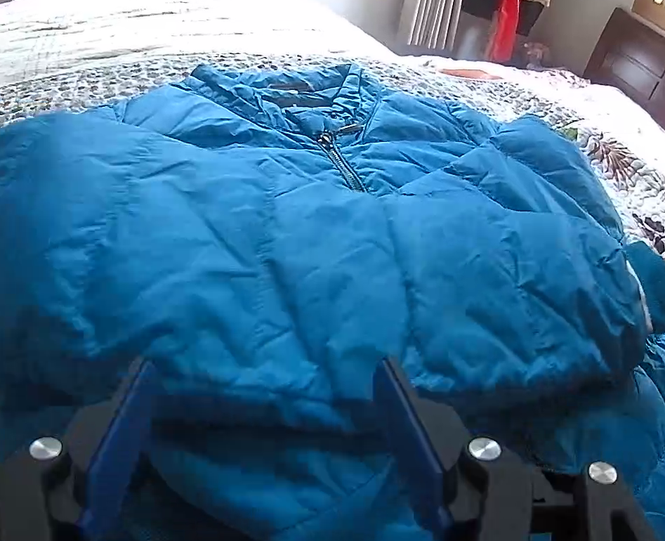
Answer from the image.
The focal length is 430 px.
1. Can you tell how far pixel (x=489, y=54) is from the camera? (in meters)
2.047
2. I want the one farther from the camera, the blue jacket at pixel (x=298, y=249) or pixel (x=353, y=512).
blue jacket at pixel (x=298, y=249)
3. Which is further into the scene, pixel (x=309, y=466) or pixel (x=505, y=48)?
pixel (x=505, y=48)
